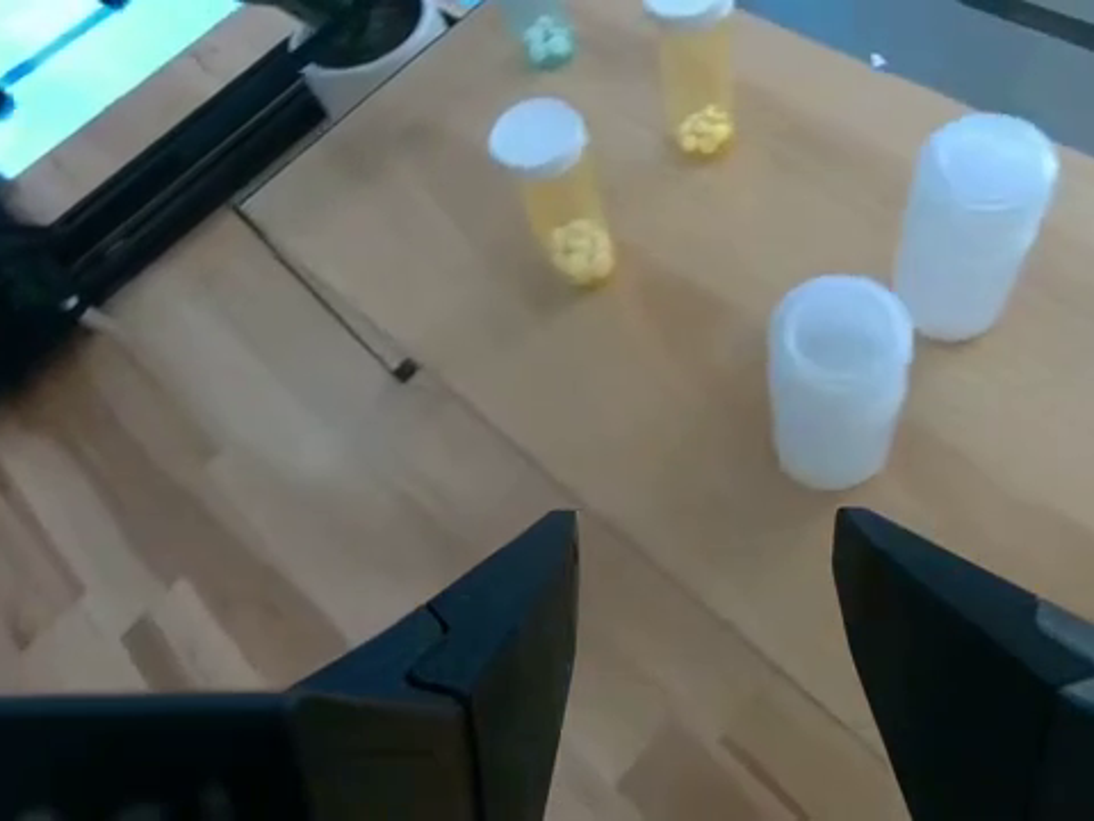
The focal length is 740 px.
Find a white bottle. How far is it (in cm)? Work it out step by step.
Position in the image: (839, 375)
Opposite edges: (769, 381), (908, 381)
Span in pixels = 908 - 769 = 139 px
Physical span ≈ 3.2 cm
Distance from the camera = focal length · physical span / span in pixels = 740 · 3.2 / 139 = 17.0 cm
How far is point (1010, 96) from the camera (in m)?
1.525
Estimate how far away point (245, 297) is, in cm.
48.2
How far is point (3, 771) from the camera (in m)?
0.036
